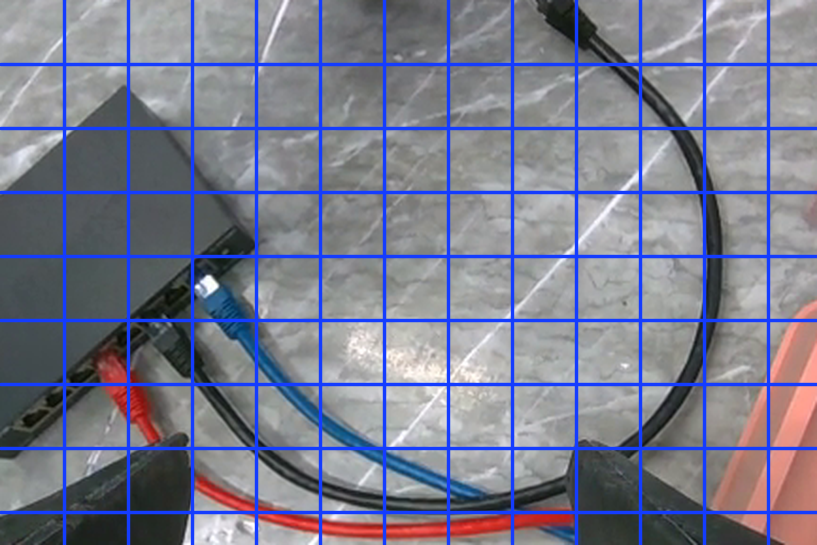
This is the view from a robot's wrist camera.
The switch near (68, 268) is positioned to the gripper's left.
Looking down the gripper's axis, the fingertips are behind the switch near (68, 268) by 170 millimeters.
